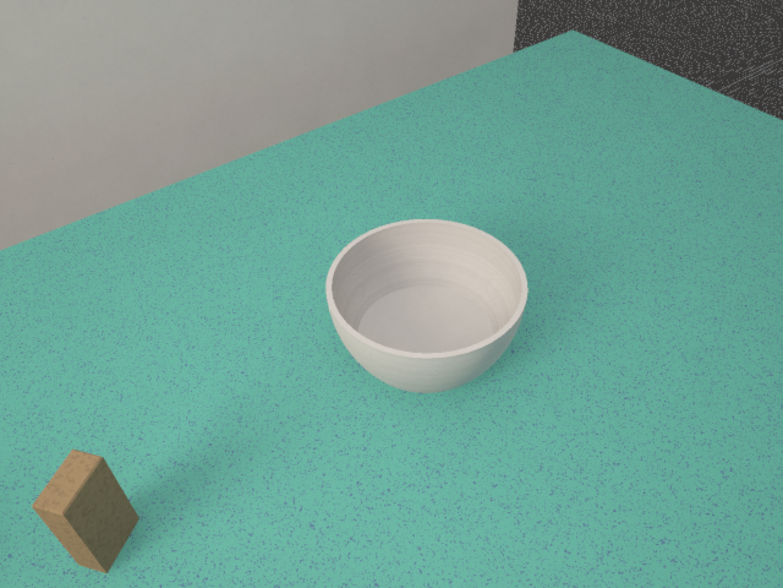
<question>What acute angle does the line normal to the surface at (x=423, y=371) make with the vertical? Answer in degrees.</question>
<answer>82</answer>
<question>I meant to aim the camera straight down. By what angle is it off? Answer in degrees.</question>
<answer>46</answer>
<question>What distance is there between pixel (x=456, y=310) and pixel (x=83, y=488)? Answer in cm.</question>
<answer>23.8</answer>
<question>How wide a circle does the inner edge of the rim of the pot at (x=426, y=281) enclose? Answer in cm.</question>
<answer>11.0</answer>
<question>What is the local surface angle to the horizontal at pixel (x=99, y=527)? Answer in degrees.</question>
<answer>90</answer>
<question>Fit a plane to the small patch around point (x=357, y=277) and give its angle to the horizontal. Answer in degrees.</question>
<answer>74</answer>
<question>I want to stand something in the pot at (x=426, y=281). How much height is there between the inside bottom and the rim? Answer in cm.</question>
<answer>4.5</answer>
